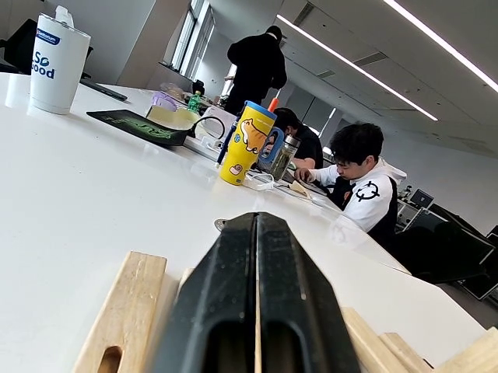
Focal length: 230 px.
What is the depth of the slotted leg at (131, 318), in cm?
14.9
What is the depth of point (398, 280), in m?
0.56
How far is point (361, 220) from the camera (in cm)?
101.0
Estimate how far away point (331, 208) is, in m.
0.97
